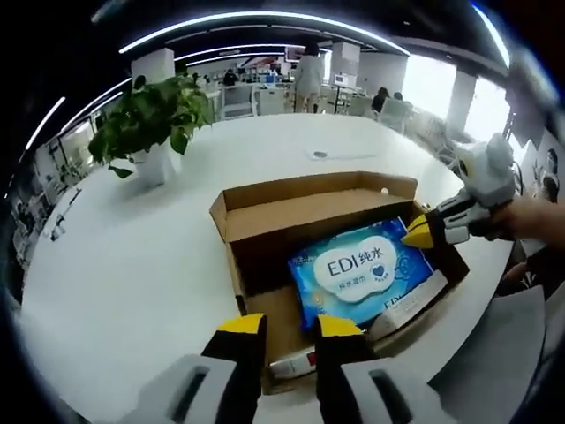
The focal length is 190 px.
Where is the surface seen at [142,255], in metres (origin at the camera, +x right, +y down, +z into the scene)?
(-0.284, 0.048, 0.269)

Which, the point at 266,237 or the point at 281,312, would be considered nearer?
the point at 266,237

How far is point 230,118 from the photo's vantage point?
2059 mm

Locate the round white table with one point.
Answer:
(115, 265)

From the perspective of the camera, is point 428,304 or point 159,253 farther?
point 159,253

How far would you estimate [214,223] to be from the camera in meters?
0.33

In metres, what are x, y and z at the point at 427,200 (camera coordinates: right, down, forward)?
(0.381, -0.083, 0.415)

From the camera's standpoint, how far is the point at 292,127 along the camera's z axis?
71.7 centimetres

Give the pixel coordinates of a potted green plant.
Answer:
[147, 124]

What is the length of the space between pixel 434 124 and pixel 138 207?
4949 mm

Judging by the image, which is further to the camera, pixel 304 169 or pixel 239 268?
pixel 304 169

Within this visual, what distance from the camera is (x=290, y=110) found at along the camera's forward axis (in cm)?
275.4

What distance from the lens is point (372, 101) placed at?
266.8 centimetres

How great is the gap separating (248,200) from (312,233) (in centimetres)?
15.6

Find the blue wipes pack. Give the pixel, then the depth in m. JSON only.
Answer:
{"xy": [369, 272], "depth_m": 0.206}

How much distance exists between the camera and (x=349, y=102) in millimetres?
3229

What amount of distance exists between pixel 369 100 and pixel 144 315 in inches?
159.33

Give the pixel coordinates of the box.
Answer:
(311, 196)

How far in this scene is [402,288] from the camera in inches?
7.38

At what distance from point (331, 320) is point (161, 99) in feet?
1.52

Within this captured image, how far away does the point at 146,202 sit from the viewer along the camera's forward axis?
1.214 feet
